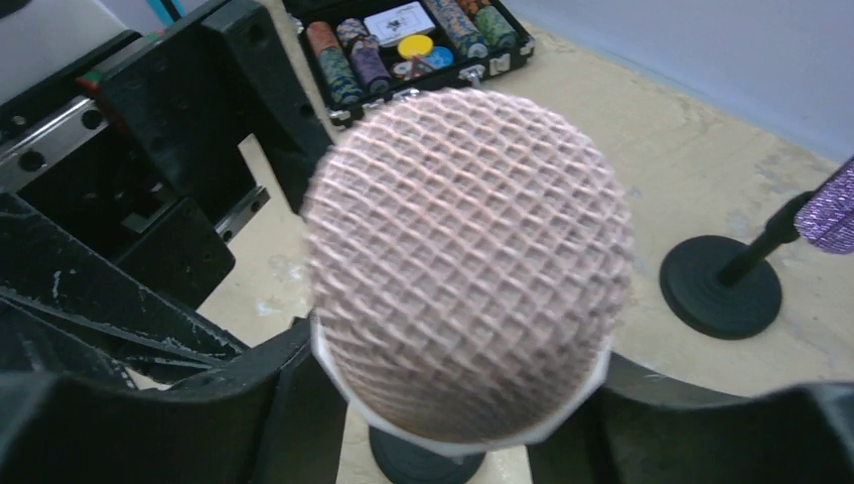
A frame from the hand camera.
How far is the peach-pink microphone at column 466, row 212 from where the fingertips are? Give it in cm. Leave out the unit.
8.2
